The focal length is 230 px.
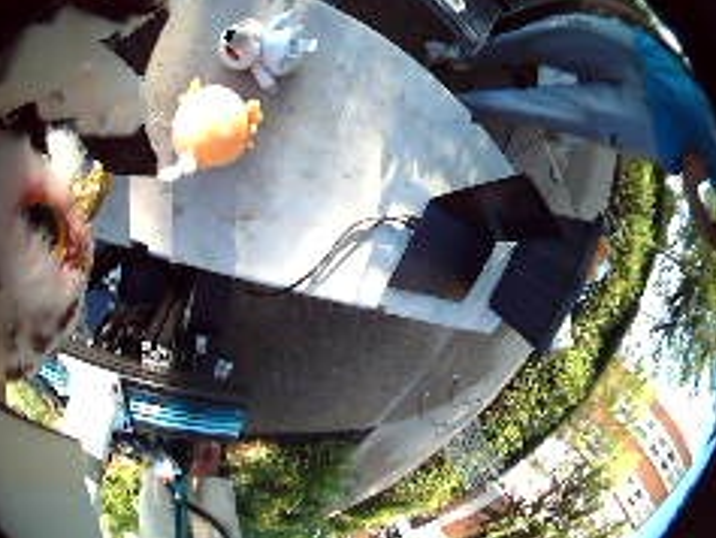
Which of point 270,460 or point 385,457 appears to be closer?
point 270,460

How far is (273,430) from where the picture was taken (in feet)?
4.789

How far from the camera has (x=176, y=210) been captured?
1.073ft

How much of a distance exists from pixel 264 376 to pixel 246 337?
32.4cm

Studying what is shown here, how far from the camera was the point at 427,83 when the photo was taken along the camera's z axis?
1.369 feet

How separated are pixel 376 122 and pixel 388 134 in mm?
37

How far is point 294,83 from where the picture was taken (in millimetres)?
322

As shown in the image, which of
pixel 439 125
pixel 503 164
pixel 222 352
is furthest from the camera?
pixel 222 352

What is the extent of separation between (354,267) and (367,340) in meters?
0.941

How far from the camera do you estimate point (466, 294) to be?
0.742 meters

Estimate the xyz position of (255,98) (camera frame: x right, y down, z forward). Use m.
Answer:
(-0.168, -0.297, 0.307)

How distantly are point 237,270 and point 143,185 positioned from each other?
0.821ft

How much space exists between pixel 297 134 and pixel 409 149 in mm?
244

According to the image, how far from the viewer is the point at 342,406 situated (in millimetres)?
1600

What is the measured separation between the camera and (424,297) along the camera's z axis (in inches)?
27.02

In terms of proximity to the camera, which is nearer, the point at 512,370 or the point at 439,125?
the point at 439,125

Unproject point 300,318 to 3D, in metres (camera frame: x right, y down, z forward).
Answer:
(-0.291, 0.258, 1.127)

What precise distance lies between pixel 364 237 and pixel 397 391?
67.10 inches

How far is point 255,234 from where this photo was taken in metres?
0.412

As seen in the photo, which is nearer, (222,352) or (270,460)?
(222,352)

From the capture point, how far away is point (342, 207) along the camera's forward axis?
0.459 meters

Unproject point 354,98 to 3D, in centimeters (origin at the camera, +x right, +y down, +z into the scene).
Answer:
(0.3, -33.0, 37.6)

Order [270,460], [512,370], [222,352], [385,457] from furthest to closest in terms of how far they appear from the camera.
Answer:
[512,370]
[385,457]
[270,460]
[222,352]
